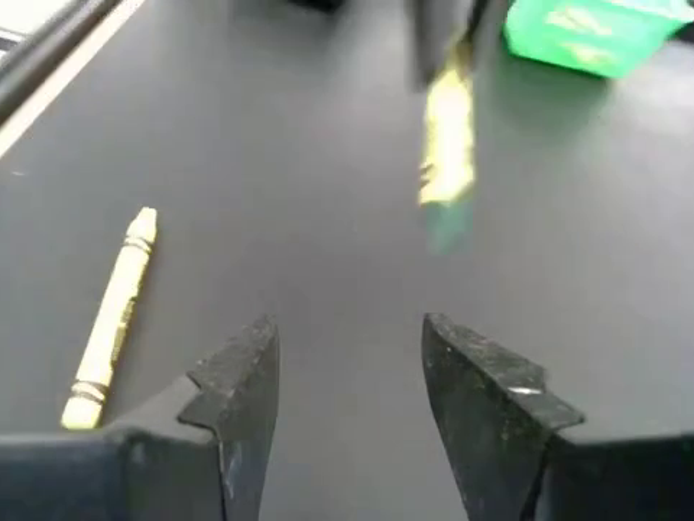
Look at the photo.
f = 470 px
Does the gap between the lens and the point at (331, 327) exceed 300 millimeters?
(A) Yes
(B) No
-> (B)
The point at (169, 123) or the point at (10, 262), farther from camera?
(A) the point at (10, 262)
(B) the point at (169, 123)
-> (B)
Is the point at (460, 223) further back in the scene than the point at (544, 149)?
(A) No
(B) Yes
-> (A)
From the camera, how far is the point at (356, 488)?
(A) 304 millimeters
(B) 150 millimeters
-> (B)
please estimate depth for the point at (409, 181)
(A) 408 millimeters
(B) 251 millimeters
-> (B)
